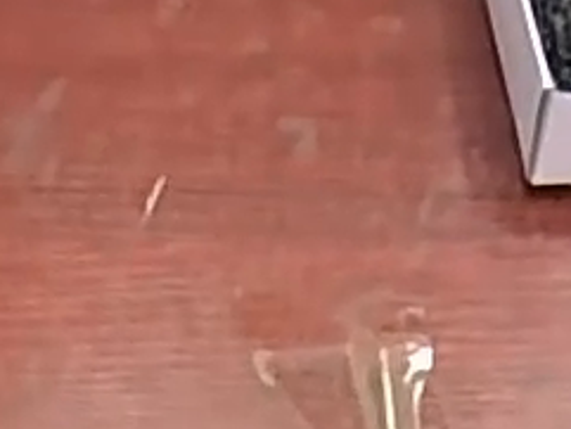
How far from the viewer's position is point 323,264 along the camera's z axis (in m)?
0.334

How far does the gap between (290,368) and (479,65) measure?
0.379 ft

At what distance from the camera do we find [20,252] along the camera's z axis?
1.087ft

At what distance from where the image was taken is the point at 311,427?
0.975 feet

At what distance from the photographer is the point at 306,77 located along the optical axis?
38.2 cm

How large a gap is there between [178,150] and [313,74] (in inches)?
1.81

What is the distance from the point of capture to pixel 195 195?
34.8 centimetres

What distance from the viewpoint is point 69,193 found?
34.7cm

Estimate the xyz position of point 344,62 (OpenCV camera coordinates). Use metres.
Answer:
(0.015, -0.040, 0.387)

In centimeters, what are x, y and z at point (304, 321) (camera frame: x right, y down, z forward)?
(0.4, 2.3, 31.9)

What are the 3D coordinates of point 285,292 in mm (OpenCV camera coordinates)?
(0, 17, 325)

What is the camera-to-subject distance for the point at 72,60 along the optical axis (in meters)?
0.386

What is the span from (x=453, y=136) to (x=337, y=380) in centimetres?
8.5

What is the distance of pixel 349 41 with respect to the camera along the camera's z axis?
15.52 inches

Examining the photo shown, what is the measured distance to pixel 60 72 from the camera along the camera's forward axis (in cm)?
38.1

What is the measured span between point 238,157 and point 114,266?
48 mm
